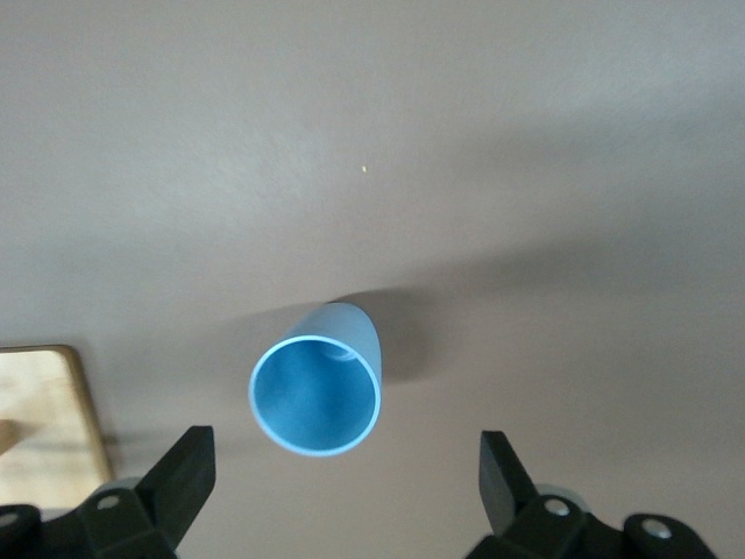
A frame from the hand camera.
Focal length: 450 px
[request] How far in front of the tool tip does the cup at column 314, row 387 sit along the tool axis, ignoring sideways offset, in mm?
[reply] Approximately 171 millimetres.
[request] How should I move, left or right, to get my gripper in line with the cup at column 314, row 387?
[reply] Left.
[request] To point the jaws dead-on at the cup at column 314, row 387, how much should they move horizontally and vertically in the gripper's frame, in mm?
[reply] 36 millimetres to the left / 29 millimetres down.
